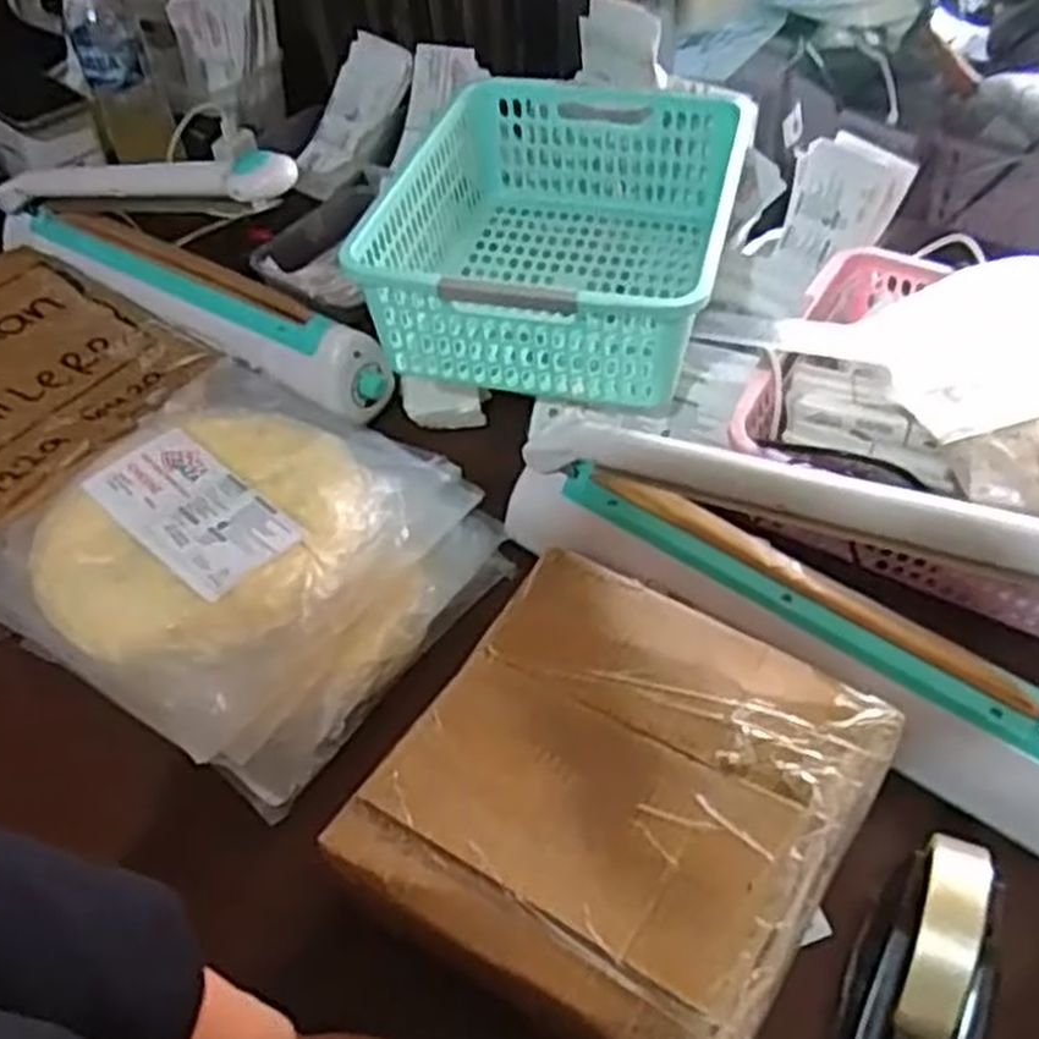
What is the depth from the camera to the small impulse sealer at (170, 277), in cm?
77.2
